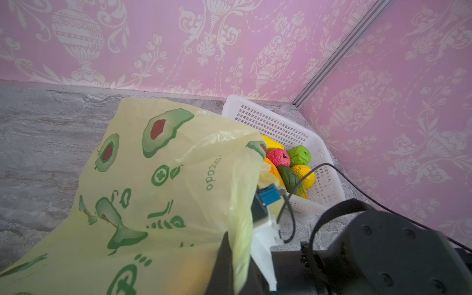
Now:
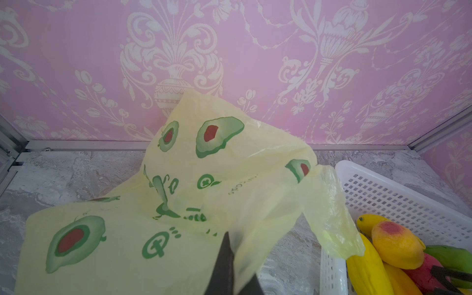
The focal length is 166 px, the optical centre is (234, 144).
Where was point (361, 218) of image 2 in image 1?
hidden
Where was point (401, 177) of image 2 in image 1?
hidden
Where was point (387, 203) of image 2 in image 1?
[264, 125]
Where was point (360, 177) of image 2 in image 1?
[245, 107]
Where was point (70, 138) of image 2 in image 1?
out of view
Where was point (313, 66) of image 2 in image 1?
[205, 20]
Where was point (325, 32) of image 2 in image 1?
out of view
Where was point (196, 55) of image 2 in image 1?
out of view
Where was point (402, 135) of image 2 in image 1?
[286, 93]
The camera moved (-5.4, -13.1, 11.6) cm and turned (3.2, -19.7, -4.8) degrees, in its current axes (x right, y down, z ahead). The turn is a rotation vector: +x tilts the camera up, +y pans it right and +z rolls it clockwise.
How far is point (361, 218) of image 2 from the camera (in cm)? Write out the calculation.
Match in image 1: hidden, so can't triangulate
Depth by eye ≈ 36.1 cm
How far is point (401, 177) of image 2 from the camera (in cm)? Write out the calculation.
Match in image 1: hidden, so can't triangulate
Depth by eye ≈ 50.9 cm
